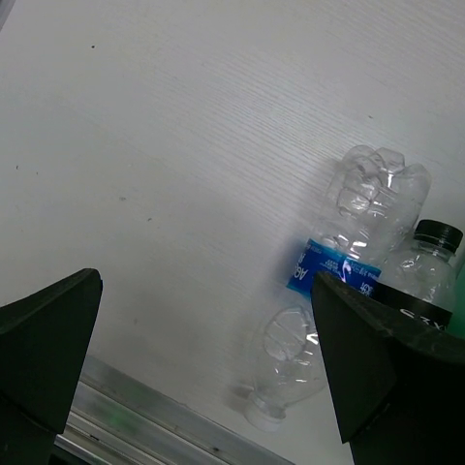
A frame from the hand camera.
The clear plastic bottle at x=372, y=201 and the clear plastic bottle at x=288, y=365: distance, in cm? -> about 16 cm
